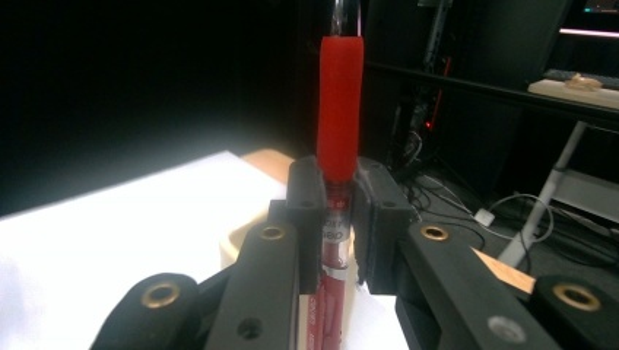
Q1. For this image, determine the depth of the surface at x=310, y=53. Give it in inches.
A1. About 51.3 inches

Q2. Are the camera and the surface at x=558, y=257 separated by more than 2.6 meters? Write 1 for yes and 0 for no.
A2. 0

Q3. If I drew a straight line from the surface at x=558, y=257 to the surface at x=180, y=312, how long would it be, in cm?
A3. About 180.7 centimeters

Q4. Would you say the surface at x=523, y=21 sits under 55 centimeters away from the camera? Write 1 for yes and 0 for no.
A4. 0

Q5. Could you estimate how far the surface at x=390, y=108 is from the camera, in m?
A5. About 1.534 meters

